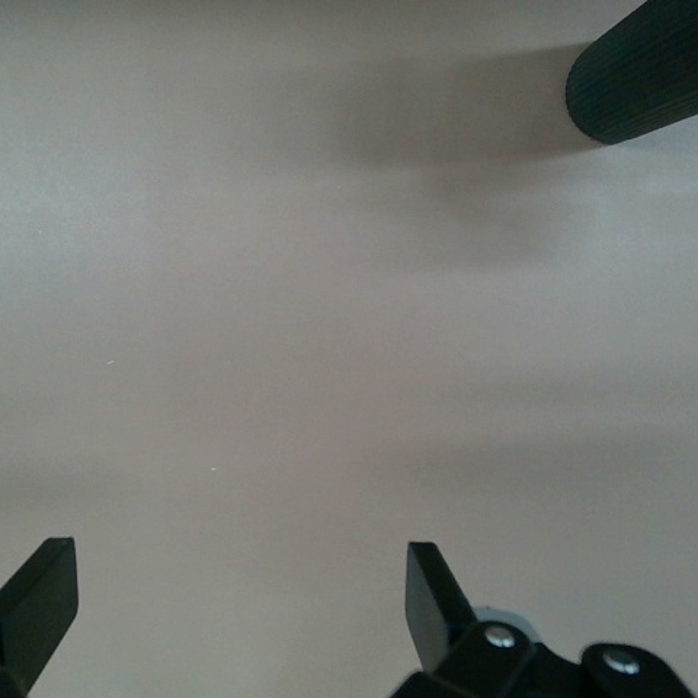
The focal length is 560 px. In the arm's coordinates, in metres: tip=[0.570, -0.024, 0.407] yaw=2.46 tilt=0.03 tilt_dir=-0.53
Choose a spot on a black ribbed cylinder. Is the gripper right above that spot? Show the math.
Black ribbed cylinder: pixel (669, 64)
Spot straight below the gripper: (281, 361)
Gap right in the image ~ 0.271 m
Gap up in the image ~ 0.224 m
Image right, in the arm's axes = (cos(yaw), sin(yaw)) = (cos(2.46), sin(2.46)) = (-0.777, 0.630)
Image up, in the arm's axes = (-sin(yaw), cos(yaw)) = (-0.630, -0.777)
Move = gap right * image right + gap up * image up = 0.271 * (-0.777, 0.630) + 0.224 * (-0.630, -0.777) = (-0.352, -0.003) m
Target = tip + move = (0.570, -0.024) + (-0.352, -0.003) = (0.218, -0.027) m
Distance to move = sqrt((-0.352)**2 + (-0.003)**2) = 0.352 m
Lined up (within 0.02 m)? 0.352 >= 0.02, so no
